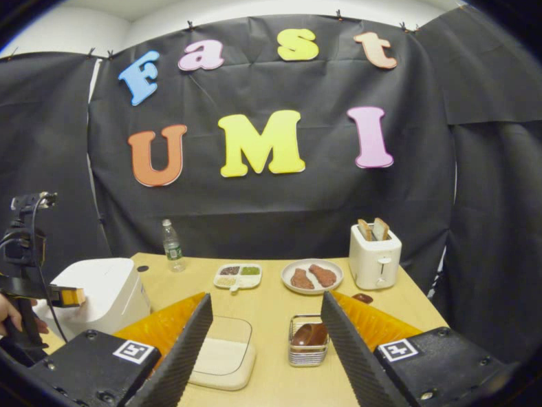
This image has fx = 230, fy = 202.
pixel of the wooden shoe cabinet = Can't see any wooden shoe cabinet
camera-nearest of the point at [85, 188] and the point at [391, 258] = The point at [391, 258]
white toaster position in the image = [375, 257]
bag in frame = No
